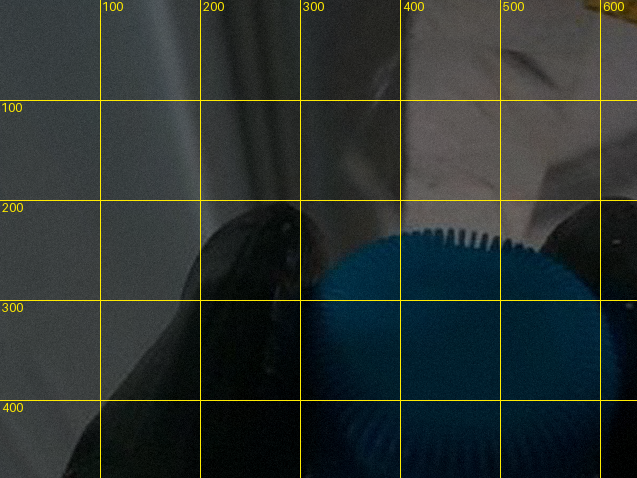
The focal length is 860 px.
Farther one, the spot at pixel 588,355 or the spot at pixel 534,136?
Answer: the spot at pixel 534,136
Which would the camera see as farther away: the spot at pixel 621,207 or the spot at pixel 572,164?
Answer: the spot at pixel 572,164
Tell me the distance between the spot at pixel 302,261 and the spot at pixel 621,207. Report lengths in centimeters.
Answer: ~3.4 centimetres
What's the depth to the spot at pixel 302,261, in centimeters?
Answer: ~8.6 centimetres
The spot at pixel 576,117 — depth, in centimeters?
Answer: ~119.2 centimetres
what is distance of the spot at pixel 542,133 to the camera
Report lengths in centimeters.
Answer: ~117.3 centimetres
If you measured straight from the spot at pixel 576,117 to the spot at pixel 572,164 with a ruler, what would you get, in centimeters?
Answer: ~10.1 centimetres
